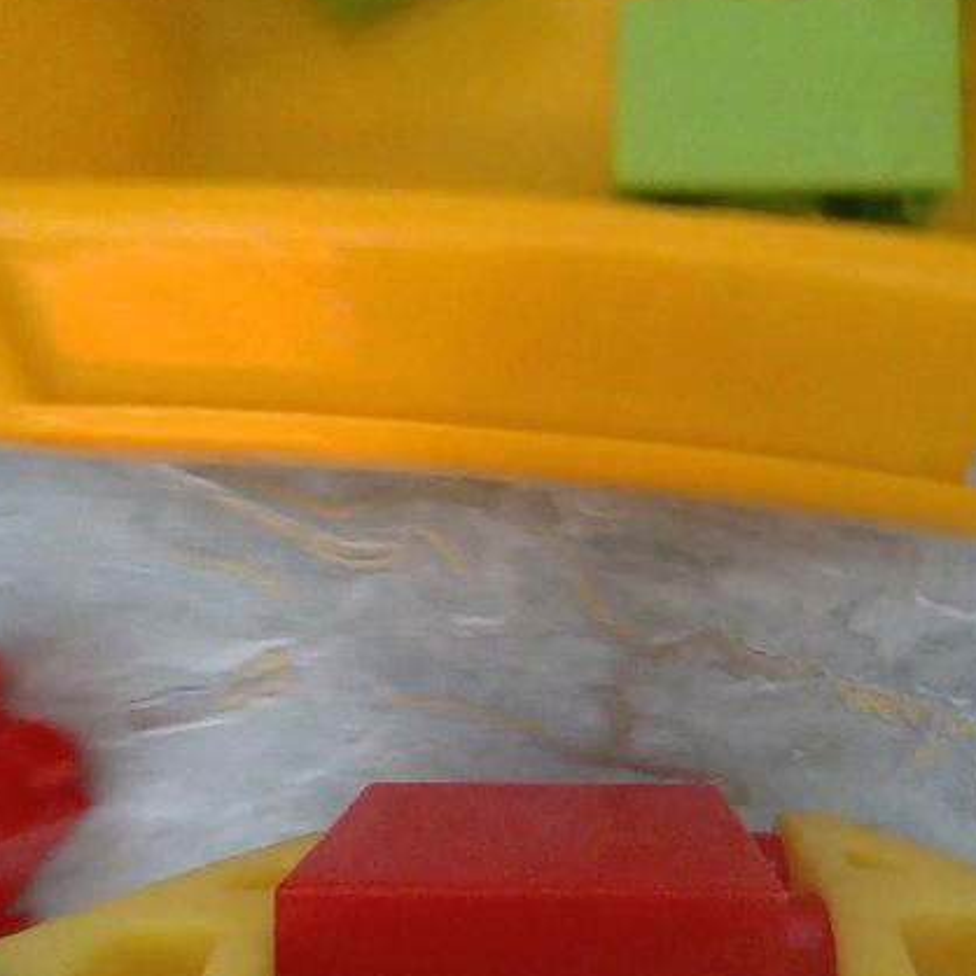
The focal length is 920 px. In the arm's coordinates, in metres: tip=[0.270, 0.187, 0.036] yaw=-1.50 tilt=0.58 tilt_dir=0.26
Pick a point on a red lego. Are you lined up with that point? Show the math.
Red lego: pixel (542, 923)
Spot straight below the gripper: (555, 871)
Gap right in the picture: about 0.002 m
Gap up in the picture: about 0.003 m
Picture right, in the arm's axes = (cos(yaw), sin(yaw)) = (cos(-1.50), sin(-1.50)) = (0.071, -0.997)
Picture up, in the arm's axes = (-sin(yaw), cos(yaw)) = (0.997, 0.071)
Move = gap right * picture right + gap up * picture up = 0.002 * (0.071, -0.997) + 0.003 * (0.997, 0.071) = (0.003, -0.002) m
Target = tip + move = (0.270, 0.187) + (0.003, -0.002) = (0.273, 0.185) m
Length of the move = sqrt(0.003^2 + (-0.002)^2) = 0.004 m
Lined up (within 0.02 m)? 0.004 < 0.02, so yes
